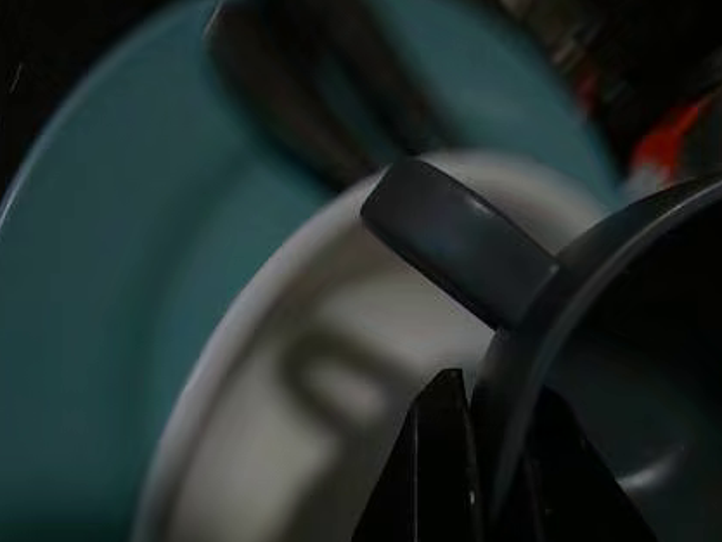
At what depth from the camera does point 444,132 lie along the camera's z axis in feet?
0.612

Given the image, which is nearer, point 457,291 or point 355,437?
point 457,291

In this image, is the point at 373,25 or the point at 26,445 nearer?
the point at 26,445

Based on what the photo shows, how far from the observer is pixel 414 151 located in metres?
0.178

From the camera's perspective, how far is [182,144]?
0.151 meters

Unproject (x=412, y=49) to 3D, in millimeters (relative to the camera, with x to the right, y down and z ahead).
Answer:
(15, -61, 194)

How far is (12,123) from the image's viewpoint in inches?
7.76

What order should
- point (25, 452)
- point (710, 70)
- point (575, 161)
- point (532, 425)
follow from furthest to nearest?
point (710, 70)
point (575, 161)
point (25, 452)
point (532, 425)

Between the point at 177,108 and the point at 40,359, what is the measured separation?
0.057 metres

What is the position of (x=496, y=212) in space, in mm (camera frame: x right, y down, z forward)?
(18, -8, 92)

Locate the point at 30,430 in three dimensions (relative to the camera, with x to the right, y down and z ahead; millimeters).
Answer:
(-56, 27, 123)

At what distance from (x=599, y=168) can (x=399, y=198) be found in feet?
0.561

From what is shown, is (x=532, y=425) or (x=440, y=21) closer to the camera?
(x=532, y=425)

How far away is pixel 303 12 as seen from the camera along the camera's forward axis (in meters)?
0.163

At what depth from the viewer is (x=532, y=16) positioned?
268 mm

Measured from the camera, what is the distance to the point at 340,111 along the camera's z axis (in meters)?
0.171

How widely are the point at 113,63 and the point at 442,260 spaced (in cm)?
8.1

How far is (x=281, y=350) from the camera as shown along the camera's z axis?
0.160 metres

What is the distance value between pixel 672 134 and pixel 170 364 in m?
0.336

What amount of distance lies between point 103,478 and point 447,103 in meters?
0.133

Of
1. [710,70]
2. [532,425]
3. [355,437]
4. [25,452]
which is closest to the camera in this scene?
[532,425]

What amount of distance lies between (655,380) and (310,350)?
0.076 meters

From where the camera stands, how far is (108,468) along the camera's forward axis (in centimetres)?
13.2
